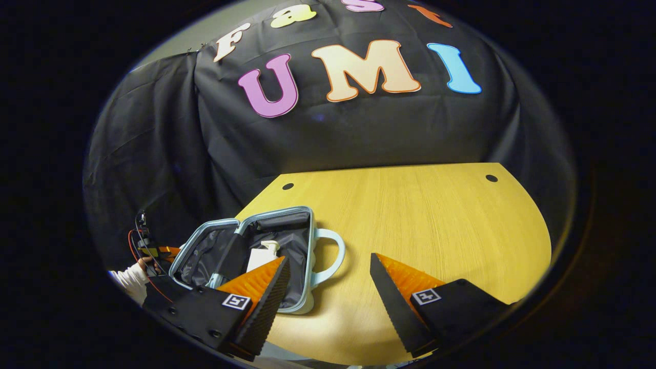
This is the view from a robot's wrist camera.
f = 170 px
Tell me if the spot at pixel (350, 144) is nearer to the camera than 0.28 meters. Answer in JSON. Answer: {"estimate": false}
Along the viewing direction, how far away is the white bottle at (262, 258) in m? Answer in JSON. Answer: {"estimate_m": 0.349}
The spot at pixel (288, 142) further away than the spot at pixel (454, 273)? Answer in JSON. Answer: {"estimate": true}
